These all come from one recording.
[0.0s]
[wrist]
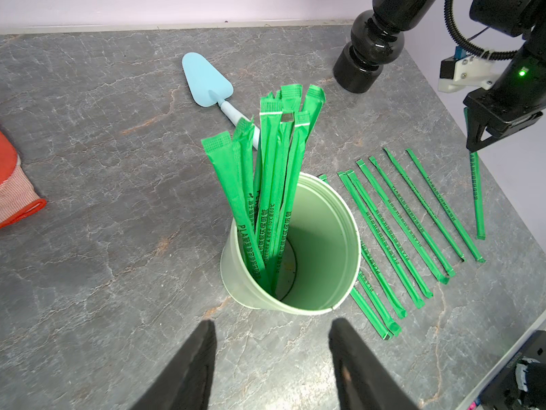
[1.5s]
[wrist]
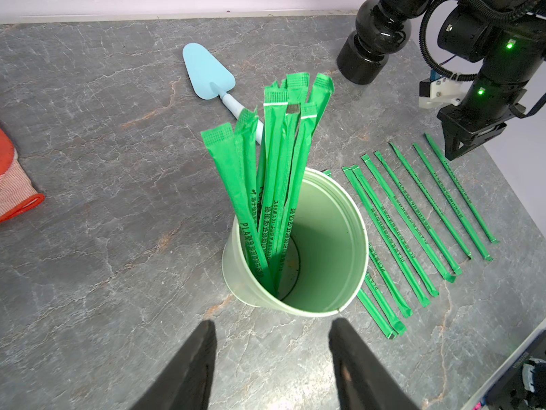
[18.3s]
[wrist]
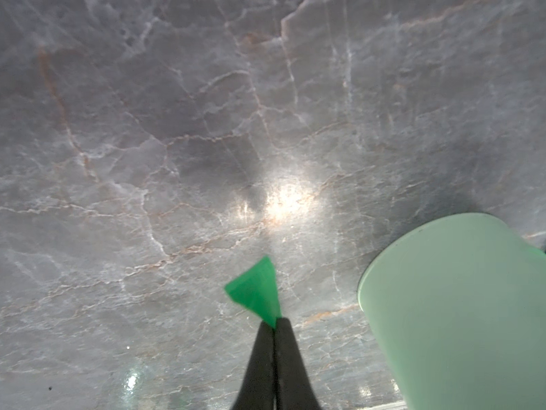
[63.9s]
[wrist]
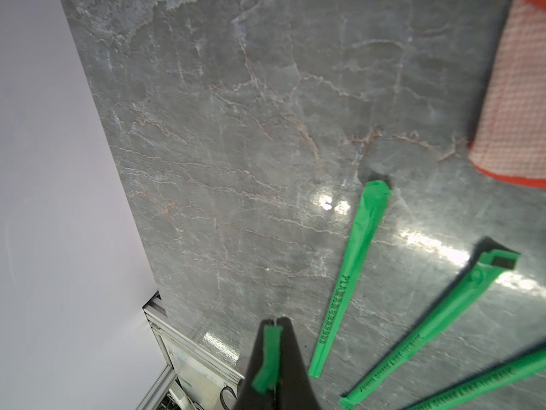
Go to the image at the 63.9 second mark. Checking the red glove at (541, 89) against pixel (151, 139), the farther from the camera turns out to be pixel (151, 139).
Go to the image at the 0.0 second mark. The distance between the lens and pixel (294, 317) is 12.1 inches.
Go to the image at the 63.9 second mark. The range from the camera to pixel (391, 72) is 3.5 inches.
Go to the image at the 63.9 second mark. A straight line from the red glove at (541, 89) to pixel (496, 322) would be 4.4 inches long.
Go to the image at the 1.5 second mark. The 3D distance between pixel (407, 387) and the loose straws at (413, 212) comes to 9.7 inches.
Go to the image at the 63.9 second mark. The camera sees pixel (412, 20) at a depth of 3.1 inches.
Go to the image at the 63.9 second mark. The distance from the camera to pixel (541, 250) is 3.9 inches.
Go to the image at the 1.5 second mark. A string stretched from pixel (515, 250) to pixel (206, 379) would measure 24.1 inches.
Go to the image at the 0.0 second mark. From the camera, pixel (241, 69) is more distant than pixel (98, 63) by 3.0 inches.
